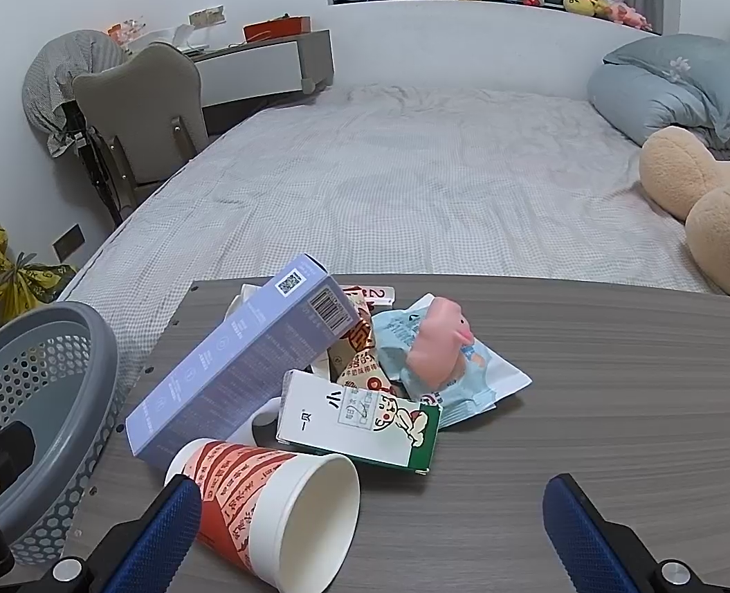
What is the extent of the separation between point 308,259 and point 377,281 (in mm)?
140

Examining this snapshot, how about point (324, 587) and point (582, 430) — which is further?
point (582, 430)

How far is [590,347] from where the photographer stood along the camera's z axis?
29.1 centimetres

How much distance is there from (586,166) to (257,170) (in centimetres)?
74.4

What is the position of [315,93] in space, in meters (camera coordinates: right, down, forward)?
(-0.192, -0.801, 1.526)

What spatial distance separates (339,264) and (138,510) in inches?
16.09

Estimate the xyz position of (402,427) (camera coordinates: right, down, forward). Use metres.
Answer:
(0.019, 0.067, 0.209)

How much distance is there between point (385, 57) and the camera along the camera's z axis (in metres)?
1.578

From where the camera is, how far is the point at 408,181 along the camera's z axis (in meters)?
0.785

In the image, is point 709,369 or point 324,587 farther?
point 709,369

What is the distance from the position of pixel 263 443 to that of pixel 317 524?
0.268ft

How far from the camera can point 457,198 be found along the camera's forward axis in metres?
0.717

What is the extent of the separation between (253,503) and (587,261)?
1.820 feet

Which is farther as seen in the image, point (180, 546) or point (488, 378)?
point (488, 378)

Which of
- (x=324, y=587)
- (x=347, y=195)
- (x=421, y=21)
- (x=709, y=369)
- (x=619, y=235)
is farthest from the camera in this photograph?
(x=421, y=21)

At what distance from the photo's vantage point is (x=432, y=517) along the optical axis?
7.98 inches

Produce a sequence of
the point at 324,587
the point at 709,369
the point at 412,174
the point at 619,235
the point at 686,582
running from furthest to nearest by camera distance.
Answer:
the point at 412,174 → the point at 619,235 → the point at 709,369 → the point at 324,587 → the point at 686,582

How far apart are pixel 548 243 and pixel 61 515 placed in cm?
66.2

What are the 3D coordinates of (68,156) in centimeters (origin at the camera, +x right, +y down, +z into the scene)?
(-121.7, -64.4, 139.3)

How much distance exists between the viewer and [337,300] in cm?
23.6

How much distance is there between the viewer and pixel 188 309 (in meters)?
0.373

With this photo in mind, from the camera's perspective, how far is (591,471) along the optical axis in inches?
8.34

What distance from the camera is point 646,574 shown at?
55mm
